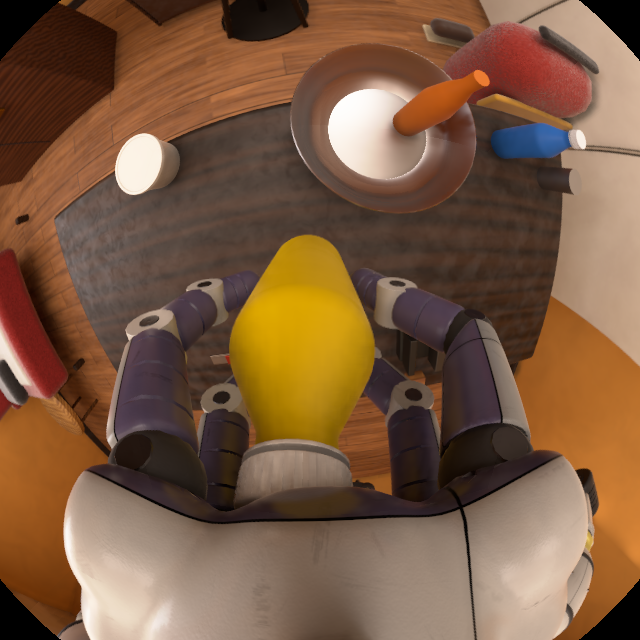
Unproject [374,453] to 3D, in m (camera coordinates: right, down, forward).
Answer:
(0.500, 1.225, 2.015)

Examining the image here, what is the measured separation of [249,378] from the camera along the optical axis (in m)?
0.09

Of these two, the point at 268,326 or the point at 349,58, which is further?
the point at 349,58

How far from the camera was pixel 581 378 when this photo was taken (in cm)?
81.0

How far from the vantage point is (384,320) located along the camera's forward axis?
0.15 metres

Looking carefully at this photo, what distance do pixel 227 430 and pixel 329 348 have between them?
0.259ft

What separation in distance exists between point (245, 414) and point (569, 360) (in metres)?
1.71

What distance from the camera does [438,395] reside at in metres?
1.66

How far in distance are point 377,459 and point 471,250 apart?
2.21 meters

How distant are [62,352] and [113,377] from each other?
754 millimetres

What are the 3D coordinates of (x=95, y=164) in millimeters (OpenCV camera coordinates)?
(-1307, -905, 808)

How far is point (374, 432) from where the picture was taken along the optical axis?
1.84 meters

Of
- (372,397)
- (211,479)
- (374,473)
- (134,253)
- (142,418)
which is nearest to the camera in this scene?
(142,418)

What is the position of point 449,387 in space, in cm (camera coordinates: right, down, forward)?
(4.7, 2.4, 7.9)

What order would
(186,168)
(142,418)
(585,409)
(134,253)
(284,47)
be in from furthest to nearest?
(585,409) > (284,47) > (134,253) > (186,168) > (142,418)

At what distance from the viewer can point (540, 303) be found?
0.52 metres

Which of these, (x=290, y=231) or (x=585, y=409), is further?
(x=585, y=409)

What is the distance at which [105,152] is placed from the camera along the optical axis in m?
0.79

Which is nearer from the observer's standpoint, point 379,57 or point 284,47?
point 379,57

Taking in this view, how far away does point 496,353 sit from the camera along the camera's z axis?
0.258ft

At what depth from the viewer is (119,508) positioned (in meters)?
0.03

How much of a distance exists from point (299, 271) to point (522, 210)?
0.60 metres

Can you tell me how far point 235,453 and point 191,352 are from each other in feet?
1.78
